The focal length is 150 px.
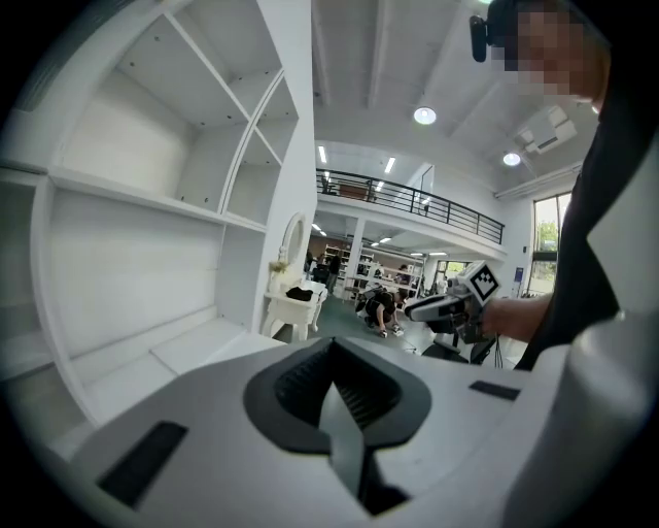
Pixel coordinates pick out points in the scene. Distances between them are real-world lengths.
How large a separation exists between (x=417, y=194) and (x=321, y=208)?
3.186m

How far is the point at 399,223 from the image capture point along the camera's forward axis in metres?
4.225

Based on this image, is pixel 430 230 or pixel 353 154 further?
pixel 353 154

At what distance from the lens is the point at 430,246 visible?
16.591 ft

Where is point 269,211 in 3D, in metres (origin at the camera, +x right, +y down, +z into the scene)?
(-0.268, -0.230, 0.640)

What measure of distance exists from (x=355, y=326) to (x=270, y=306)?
79.97 inches

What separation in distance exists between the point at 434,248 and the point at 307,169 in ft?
17.435

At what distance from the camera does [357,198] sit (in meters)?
4.428

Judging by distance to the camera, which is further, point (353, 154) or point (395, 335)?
point (353, 154)

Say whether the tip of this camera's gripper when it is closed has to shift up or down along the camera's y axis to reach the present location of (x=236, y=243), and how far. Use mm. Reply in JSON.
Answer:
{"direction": "up", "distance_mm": 150}

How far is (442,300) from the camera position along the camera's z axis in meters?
0.268

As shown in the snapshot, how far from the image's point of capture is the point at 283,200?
127.0 centimetres

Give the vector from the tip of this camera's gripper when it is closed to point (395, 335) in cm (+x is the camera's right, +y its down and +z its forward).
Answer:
(128.9, 136.0, 265.6)

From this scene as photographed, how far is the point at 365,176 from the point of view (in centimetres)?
445.7

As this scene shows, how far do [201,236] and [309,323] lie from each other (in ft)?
3.821

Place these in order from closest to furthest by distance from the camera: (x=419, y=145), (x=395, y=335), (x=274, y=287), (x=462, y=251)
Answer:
1. (x=274, y=287)
2. (x=395, y=335)
3. (x=419, y=145)
4. (x=462, y=251)

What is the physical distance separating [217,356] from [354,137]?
18.842ft

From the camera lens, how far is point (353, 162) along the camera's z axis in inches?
197.73

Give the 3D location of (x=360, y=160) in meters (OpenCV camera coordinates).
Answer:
(1.115, -3.759, 4.955)

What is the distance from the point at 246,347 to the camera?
0.583 metres

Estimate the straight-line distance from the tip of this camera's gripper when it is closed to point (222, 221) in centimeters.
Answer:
47.8

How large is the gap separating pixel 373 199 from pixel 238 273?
15.393 feet

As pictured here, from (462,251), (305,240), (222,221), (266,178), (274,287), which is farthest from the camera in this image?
(462,251)

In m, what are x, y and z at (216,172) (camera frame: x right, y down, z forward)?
(-0.332, -0.268, 0.356)

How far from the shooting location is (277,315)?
1.344 meters

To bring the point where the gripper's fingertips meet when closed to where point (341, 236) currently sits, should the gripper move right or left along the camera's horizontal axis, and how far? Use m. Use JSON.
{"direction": "right", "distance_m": 0.382}
